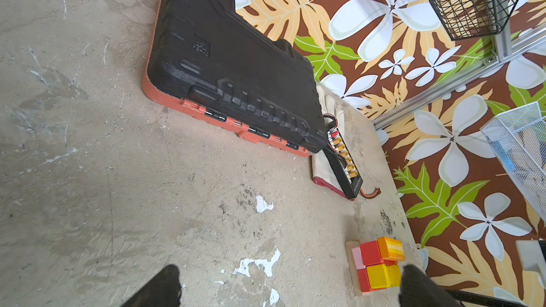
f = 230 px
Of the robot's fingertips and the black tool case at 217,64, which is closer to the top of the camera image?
The black tool case at 217,64
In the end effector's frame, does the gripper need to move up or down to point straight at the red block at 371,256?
Down
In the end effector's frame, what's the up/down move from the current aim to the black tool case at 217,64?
Up: 4.8 cm
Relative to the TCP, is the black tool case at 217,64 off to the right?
No
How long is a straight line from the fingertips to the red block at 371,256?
30.9 cm
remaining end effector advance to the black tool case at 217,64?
21.0 cm
